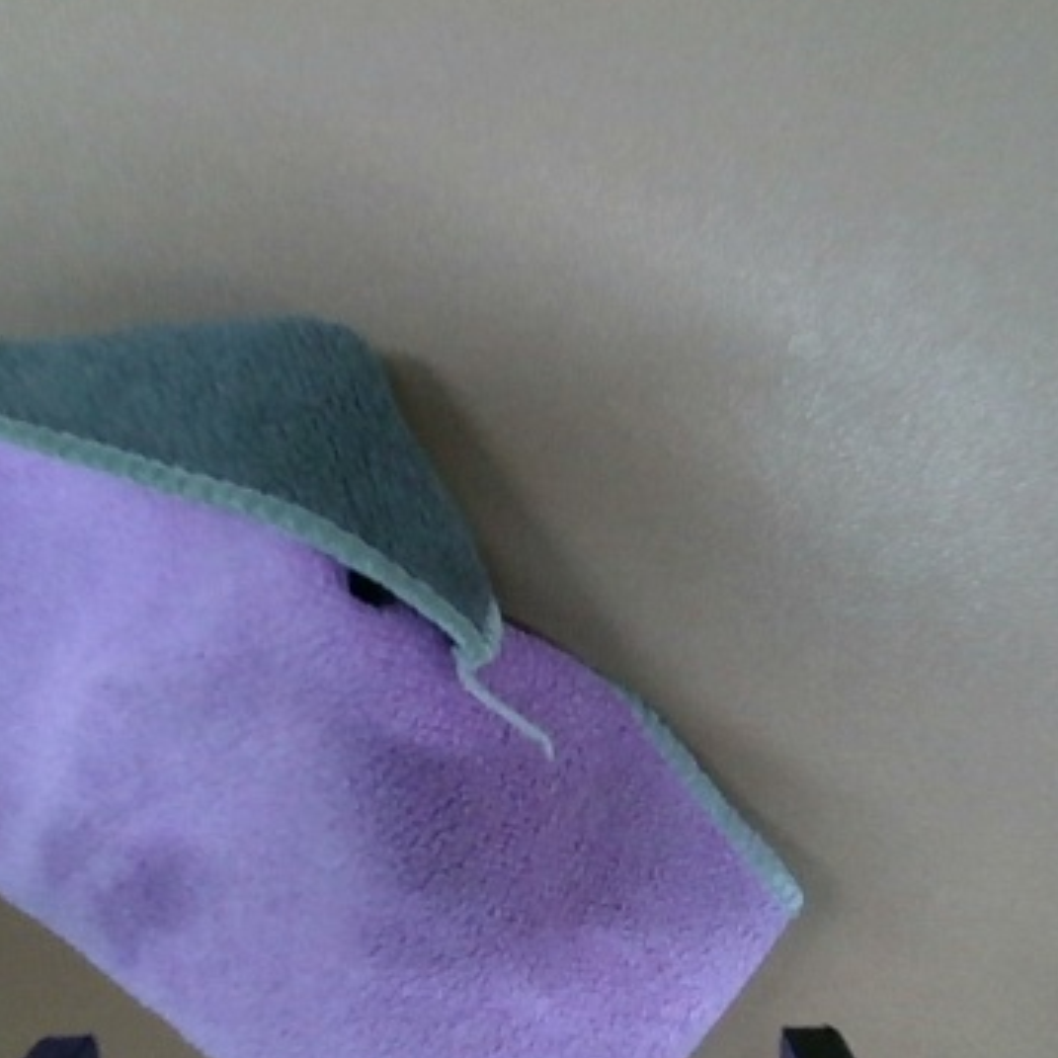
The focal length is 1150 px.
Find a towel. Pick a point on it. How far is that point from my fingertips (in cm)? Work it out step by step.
Where the fingertips would meet: pixel (444, 1041), depth: about 16.4 cm
Towel: pixel (128, 611), depth: about 21.4 cm
Ahead = object depth - fingertip depth = 21.4 - 16.4 = 5.0 cm
Right of the fingertips: about -6.2 cm
Down from the fingertips: about -6.2 cm
Straight-line distance = sqrt(ahead^2 + right^2 + down^2) = sqrt(5.0^2 + (-6.2)^2 + (-6.2)^2) = 10.1 cm
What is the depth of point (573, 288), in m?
0.203
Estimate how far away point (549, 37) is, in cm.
19.6
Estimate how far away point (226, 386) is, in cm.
19.2
